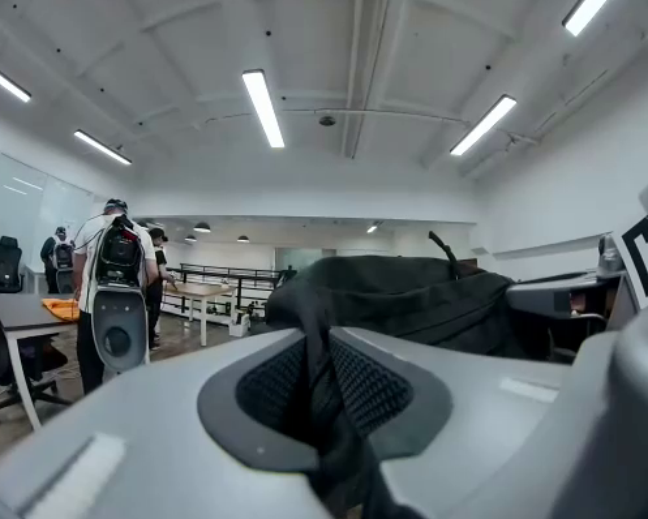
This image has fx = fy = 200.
- Given 1.6 m, is the spot at pixel (494, 138) nearer the camera than that? Write 1 for yes and 0 for no.
- 0
- Can you tell how far the spot at pixel (429, 74) is from the camera?
- 1.73 m.
- Between the spot at pixel (164, 121) and the spot at pixel (421, 99), what's closest to the camera?
- The spot at pixel (421, 99).
- In this picture, how far from the camera is the spot at pixel (201, 211)?
- 3.57 m.
- How far away does the spot at pixel (189, 103) sit from the point where this was shot?
- 2.27 m.
- What's the distance to the spot at pixel (287, 131) from the camera position?
- 3.14 m.
- I'm wondering how far the spot at pixel (164, 121) is from the spot at pixel (287, 131).
- 2.48 m.
